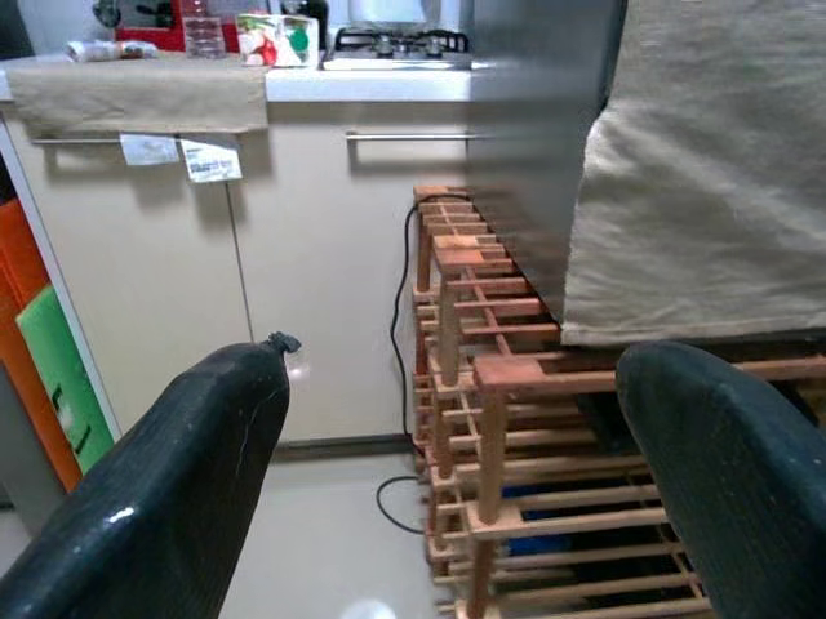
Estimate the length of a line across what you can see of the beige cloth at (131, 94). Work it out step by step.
True size: about 32.6 cm
Endpoints: (13, 96), (265, 93)
Size in the image = sqrt((265 - 13)^2 + (96 - 93)^2) = 252 px
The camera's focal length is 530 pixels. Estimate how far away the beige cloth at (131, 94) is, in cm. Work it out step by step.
Depth = focal length * true size / size in the image = 530 * 32.6 / 252 = 68.6 cm
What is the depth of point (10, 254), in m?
0.783
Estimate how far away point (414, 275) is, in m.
0.884
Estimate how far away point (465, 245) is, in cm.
62.3
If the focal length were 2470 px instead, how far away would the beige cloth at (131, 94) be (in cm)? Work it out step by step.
Depth = focal length * true size / size in the image = 2470 * 32.6 / 252 = 319.5 cm
